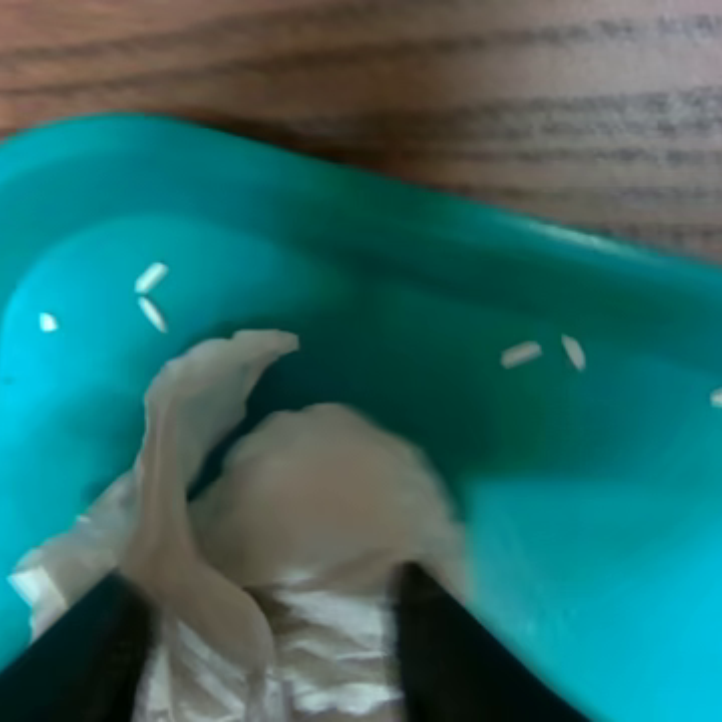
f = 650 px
The three-part move needed to put the fingertips on the teal tray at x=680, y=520 is 6.7 centimetres to the right, 0.3 centimetres up and 1.3 centimetres forward.
